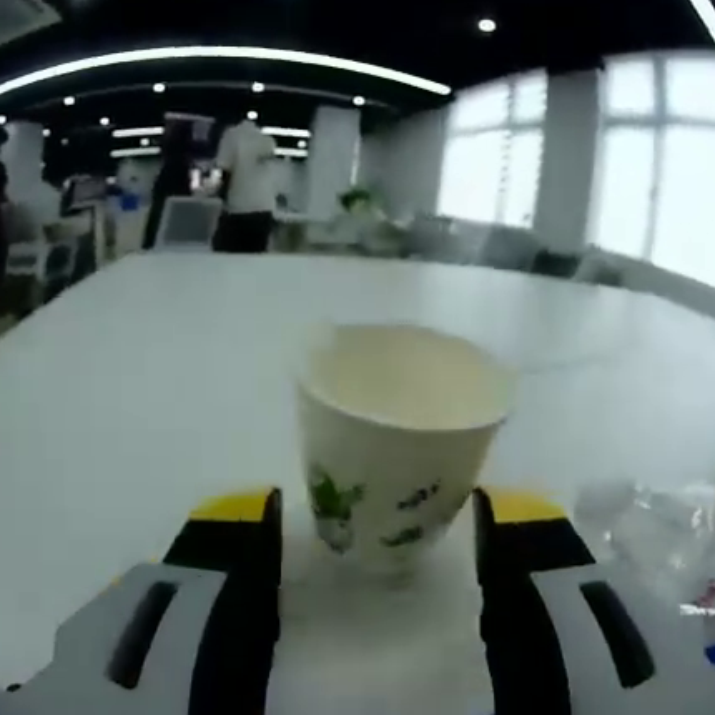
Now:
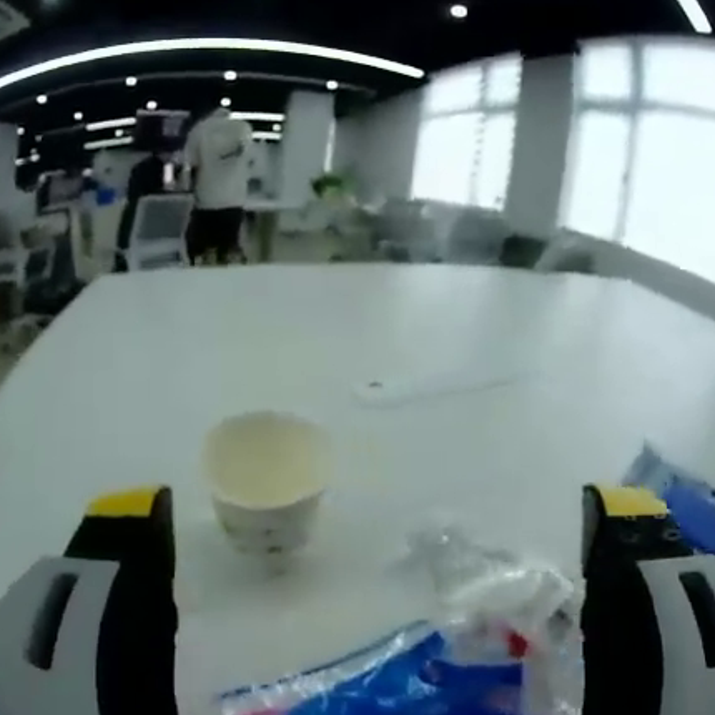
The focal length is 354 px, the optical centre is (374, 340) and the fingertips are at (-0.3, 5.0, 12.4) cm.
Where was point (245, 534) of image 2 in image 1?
[367, 506]
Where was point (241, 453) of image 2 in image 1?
[366, 367]
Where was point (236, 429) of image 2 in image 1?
[353, 339]
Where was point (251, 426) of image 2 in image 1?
[376, 335]
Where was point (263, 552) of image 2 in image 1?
[379, 546]
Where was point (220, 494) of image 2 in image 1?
[343, 409]
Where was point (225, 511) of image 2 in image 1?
[343, 450]
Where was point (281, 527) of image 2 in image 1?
[451, 480]
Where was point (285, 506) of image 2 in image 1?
[463, 430]
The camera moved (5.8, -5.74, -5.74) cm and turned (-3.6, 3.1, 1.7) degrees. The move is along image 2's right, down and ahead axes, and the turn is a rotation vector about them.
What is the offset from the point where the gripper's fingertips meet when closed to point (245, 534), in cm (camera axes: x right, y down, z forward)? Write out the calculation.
Match in image 1: (367, 506)
Lens distortion: too large to triangulate
Depth ≈ 14.6 cm
Right of the camera ≈ -6.3 cm
Down from the camera ≈ 9.5 cm
From the fingertips = (right, down, depth) - fingertips = (-6.3, 9.5, 14.6) - (-0.3, 5.0, 12.4) = (-6.0, 4.5, 2.2) cm
If I closed now, would that point be between the fingertips? no
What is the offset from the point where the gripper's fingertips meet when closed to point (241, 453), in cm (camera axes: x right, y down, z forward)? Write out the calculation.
Match in image 1: (366, 367)
Lens distortion: too large to triangulate
Depth ≈ 16.3 cm
Right of the camera ≈ -6.7 cm
Down from the camera ≈ 5.7 cm
From the fingertips = (right, down, depth) - fingertips = (-6.7, 5.7, 16.3) - (-0.3, 5.0, 12.4) = (-6.4, 0.7, 3.9) cm
If I closed now, would that point be between the fingertips? no
